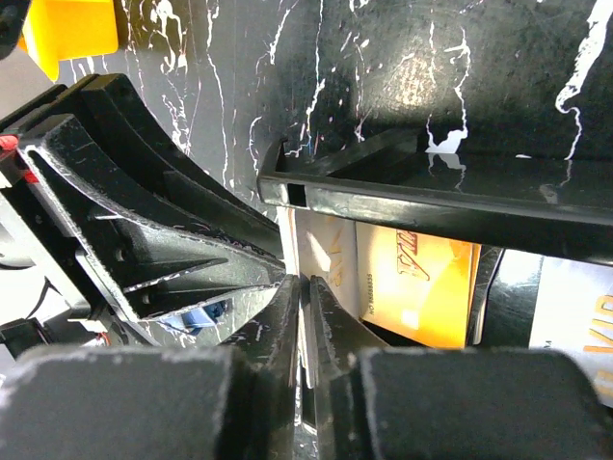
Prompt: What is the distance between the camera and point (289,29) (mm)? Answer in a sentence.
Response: The camera is separated from point (289,29) by 182 mm.

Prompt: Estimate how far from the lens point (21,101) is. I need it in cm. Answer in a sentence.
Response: The estimated depth of point (21,101) from the camera is 14.8 cm.

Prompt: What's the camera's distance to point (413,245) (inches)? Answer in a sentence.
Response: Point (413,245) has a depth from the camera of 6.3 in.

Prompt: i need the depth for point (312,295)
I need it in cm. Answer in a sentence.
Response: In camera coordinates, point (312,295) has a depth of 11.7 cm.

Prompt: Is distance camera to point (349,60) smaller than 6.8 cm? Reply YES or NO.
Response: NO

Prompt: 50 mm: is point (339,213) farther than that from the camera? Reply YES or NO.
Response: YES

